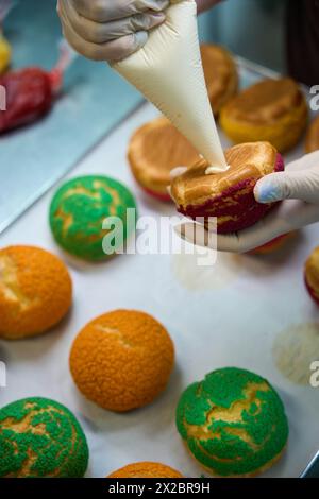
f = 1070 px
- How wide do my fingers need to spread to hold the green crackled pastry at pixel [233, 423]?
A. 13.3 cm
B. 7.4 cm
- B
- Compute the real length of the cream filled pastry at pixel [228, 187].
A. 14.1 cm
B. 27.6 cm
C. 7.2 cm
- C
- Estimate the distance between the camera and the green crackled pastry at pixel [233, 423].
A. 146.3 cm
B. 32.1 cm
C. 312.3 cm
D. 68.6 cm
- D
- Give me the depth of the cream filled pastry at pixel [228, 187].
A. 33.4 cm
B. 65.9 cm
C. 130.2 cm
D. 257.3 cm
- B
